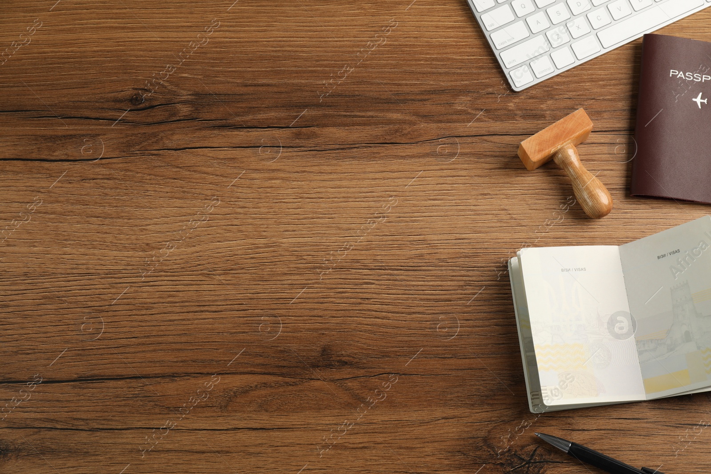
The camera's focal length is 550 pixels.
- estimated 3D distance, the keyboard key near 525,51 to the visa page near 581,325: 9.1 inches
- range to the wooden stamp: 17.3 inches
- camera-to-keyboard key near 525,51 distance: 18.4 inches
- point 3,362 depth estimate: 16.8 inches
- estimated depth of the visa page near 581,325: 16.4 inches
- camera depth of point 442,400: 16.6 inches
- point 243,280 depth (from camera): 17.2 inches
